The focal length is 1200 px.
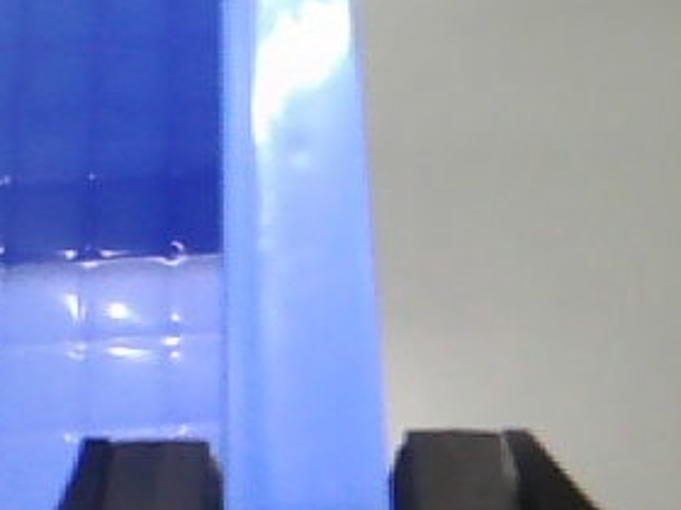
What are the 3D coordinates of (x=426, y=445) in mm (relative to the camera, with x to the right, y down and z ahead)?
(8, 17, 110)

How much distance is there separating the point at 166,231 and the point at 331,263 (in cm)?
20.7

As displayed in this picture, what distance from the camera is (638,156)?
139.1cm

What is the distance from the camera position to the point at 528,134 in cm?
141.8

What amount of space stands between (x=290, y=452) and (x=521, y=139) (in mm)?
1337

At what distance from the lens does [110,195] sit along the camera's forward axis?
30.1 centimetres

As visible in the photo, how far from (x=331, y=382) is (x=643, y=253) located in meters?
1.260

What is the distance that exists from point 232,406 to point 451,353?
3.942ft

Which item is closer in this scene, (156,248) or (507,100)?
(156,248)

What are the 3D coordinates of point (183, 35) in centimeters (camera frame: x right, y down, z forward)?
(-4.2, -6.0, 32.2)

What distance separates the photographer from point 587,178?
54.36 inches

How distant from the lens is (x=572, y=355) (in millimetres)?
1282

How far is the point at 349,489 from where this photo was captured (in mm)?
109

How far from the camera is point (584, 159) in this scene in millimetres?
1397

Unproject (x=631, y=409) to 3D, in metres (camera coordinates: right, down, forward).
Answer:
(0.296, 0.157, 1.257)

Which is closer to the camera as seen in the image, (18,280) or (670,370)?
(18,280)

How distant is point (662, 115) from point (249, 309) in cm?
137.1

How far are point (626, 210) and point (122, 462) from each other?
1.295 metres

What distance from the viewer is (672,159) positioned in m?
1.390

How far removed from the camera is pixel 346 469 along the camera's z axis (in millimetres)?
110

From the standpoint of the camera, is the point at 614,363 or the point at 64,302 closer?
the point at 64,302
